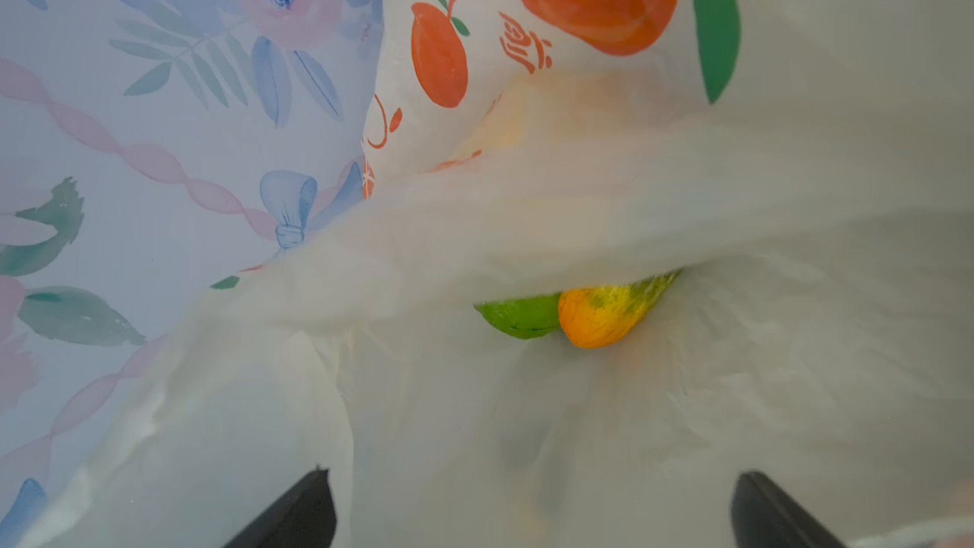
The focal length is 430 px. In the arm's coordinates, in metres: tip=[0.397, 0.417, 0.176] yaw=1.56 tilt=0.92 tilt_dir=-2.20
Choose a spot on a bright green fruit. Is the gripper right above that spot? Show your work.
Bright green fruit: pixel (518, 318)
Where the gripper would land: (738, 386)
Error right in the picture: about -0.122 m
Error up in the picture: about 0.016 m
Picture right, in the arm's axes = (cos(yaw), sin(yaw)) = (cos(1.56), sin(1.56)) = (0.011, 1.000)
Picture up, in the arm's axes = (-sin(yaw), cos(yaw)) = (-1.000, 0.011)
Move = error right * picture right + error up * picture up = -0.122 * (0.011, 1.000) + 0.016 * (-1.000, 0.011) = (-0.017, -0.122) m
Goal = tip + move = (0.397, 0.417) + (-0.017, -0.122) = (0.380, 0.295) m
Distance to move = sqrt((-0.017)^2 + (-0.122)^2) = 0.123 m
Lined up (within 0.02 m)? 0.123 >= 0.02, so no
